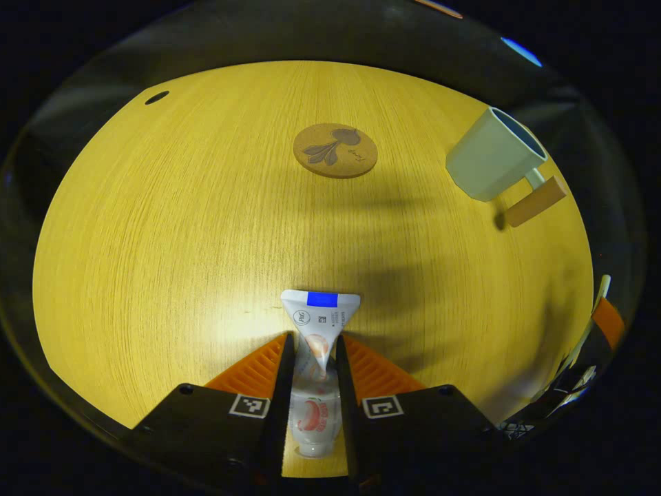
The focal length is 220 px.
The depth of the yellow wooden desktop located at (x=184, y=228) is 16.4 centimeters.
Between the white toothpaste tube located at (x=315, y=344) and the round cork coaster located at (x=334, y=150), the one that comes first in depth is the white toothpaste tube.
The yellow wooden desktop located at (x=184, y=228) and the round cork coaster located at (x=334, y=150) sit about 17.2 centimeters from each other.
